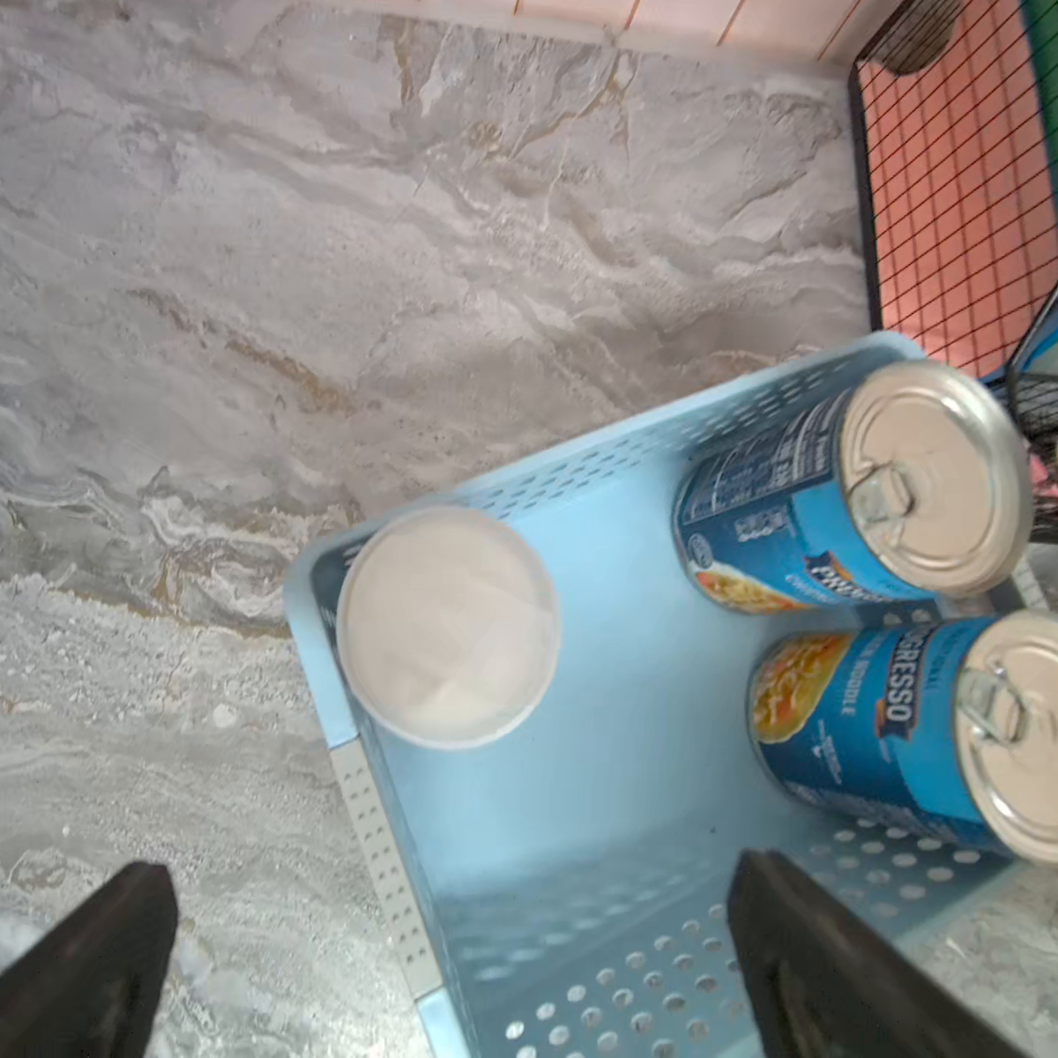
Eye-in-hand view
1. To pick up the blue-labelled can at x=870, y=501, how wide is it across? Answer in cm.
about 7.6 cm
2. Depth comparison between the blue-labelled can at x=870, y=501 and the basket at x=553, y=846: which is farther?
the basket
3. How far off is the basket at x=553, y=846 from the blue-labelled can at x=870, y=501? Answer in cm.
about 19.3 cm
